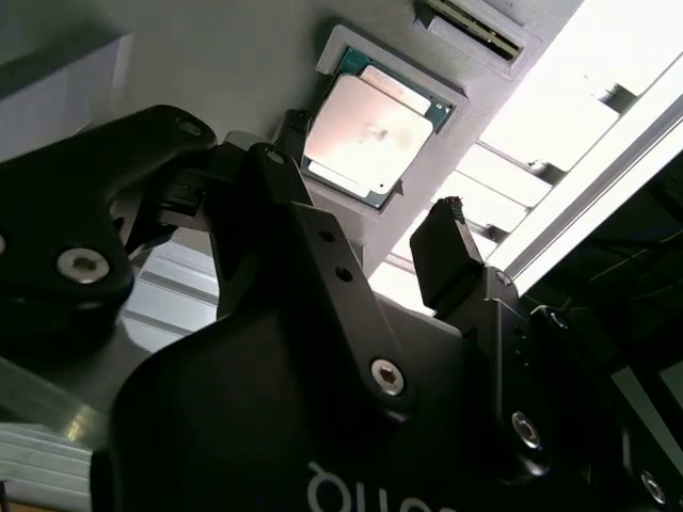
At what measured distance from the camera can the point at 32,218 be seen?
0.065 meters

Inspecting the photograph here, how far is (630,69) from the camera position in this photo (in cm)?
16.8

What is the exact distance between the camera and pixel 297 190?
0.349ft

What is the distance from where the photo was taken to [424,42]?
0.157 m

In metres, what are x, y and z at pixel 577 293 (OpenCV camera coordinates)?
(0.737, 0.122, 1.298)

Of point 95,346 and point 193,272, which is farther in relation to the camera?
point 193,272

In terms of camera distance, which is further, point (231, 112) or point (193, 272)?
point (193, 272)

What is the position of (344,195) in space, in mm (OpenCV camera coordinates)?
(2, -26, 187)

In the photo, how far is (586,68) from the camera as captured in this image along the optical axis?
16.8 centimetres

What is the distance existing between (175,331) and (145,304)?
0.091 feet

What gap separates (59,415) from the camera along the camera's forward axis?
0.199 ft

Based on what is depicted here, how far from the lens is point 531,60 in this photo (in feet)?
0.524

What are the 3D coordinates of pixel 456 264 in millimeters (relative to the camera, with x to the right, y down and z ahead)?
(37, 3, 135)

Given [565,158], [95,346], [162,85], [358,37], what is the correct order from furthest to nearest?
[565,158], [162,85], [358,37], [95,346]

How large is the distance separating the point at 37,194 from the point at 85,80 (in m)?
0.097

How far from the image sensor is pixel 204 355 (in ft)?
0.212

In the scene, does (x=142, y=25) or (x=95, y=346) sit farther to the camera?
(x=142, y=25)

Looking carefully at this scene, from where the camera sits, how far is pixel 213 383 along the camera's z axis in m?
0.062

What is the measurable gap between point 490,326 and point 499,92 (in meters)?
0.110

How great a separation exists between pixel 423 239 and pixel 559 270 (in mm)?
1281

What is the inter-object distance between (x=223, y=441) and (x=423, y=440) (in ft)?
0.110

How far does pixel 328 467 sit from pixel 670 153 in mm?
210

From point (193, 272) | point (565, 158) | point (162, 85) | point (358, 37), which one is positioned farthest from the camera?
point (193, 272)
